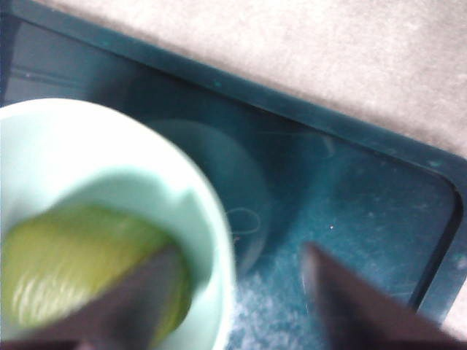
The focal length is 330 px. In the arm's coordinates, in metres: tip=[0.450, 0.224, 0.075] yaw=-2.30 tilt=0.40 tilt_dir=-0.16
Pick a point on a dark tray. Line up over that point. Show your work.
Dark tray: pixel (299, 171)
Going straight down, the gripper lands at: (242, 253)
Offset right in the picture ≈ 0.019 m
Offset up in the picture ≈ 0.030 m
Picture right, in the arm's axes = (cos(yaw), sin(yaw)) = (cos(-2.30), sin(-2.30)) = (-0.666, -0.746)
Picture up, in the arm's axes = (-sin(yaw), cos(yaw)) = (0.746, -0.666)
Move = offset right × picture right + offset up × picture up = 0.019 × (-0.666, -0.746) + 0.030 × (0.746, -0.666) = (0.010, -0.034) m
New position = tip + move = (0.450, 0.224) + (0.010, -0.034) = (0.460, 0.190) m
Distance to move = √(0.010² + (-0.034)²) = 0.035 m
Lined up already (within 0.02 m)? 0.035 ≥ 0.02, so no
